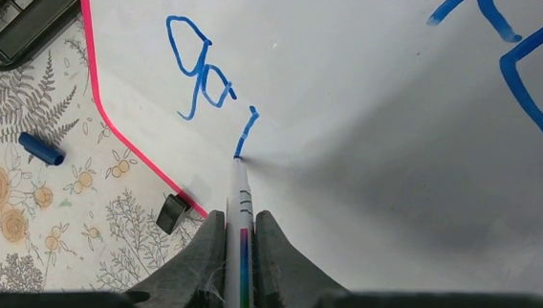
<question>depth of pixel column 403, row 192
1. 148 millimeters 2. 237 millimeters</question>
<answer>1.</answer>
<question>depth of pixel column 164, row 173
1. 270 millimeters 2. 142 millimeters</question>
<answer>1.</answer>
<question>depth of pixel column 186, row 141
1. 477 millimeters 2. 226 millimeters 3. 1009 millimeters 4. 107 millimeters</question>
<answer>2.</answer>
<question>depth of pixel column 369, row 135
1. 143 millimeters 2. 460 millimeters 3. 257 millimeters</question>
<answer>1.</answer>
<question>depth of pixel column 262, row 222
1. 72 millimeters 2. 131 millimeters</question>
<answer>2.</answer>
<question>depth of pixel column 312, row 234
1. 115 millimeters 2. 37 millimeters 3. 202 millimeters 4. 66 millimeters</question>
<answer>3.</answer>
